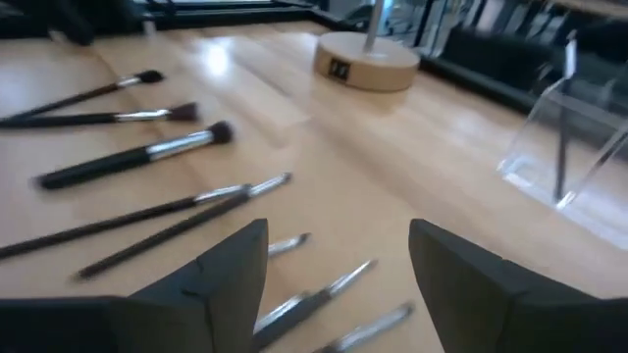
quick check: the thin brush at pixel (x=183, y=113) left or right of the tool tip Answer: left
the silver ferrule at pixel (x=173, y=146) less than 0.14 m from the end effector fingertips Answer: no
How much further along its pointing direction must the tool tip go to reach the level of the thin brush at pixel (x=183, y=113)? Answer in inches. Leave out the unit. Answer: 7.7
